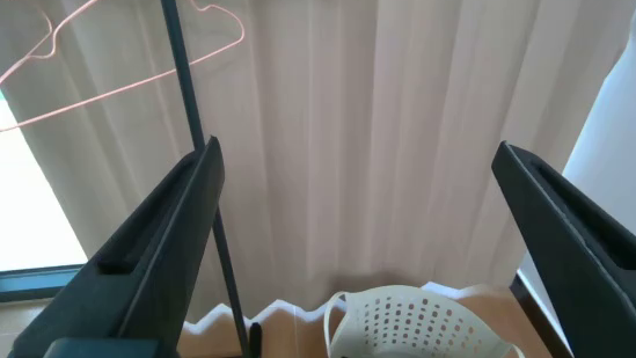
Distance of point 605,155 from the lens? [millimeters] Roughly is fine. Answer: Around 978 millimeters.
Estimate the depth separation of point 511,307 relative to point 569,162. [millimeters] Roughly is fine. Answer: About 293 millimeters.
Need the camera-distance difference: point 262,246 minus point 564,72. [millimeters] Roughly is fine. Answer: Point 262,246 sits 324 millimeters further back.
